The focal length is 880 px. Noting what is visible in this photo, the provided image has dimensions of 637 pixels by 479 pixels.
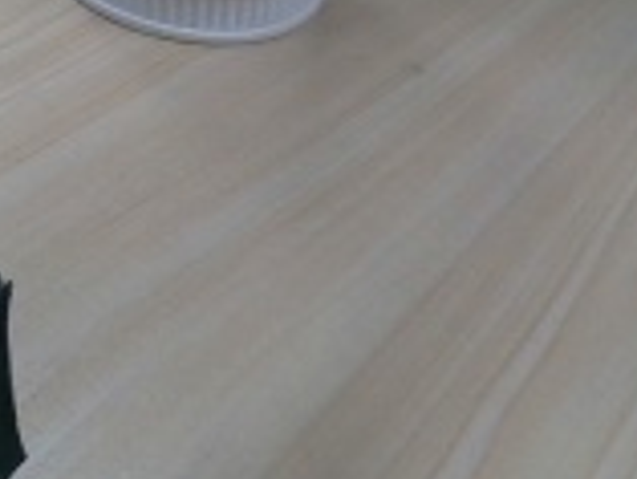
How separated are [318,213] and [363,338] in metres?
0.034

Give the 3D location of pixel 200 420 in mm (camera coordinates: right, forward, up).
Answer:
(-21, 152, -31)

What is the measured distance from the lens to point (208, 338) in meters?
0.164

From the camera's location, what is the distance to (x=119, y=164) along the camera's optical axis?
0.621ft

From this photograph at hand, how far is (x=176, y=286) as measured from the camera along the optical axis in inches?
6.72

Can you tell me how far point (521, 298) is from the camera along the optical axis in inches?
7.48

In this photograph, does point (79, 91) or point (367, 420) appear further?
point (79, 91)

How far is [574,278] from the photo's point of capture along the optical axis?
0.198 m

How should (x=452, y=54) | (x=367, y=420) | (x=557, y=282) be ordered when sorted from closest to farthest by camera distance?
(x=367, y=420), (x=557, y=282), (x=452, y=54)

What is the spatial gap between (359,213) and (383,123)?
0.033 m

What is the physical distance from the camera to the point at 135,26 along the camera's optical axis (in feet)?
0.719

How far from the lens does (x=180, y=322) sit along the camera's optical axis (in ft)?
0.541

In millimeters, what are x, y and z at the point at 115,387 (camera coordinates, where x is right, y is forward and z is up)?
(-36, 152, -26)

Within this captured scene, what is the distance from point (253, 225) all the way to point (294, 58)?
62mm

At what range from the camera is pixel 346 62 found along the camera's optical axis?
0.234 meters

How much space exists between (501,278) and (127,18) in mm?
111

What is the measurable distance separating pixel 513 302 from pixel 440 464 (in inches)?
1.78

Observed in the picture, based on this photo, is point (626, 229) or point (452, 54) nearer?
point (626, 229)

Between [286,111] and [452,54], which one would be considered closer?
[286,111]

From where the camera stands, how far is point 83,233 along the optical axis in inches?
6.86

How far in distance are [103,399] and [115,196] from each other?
49 mm

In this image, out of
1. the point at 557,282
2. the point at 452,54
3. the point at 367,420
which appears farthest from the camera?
the point at 452,54

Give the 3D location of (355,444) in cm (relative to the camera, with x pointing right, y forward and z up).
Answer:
(0.6, 15.6, -3.6)
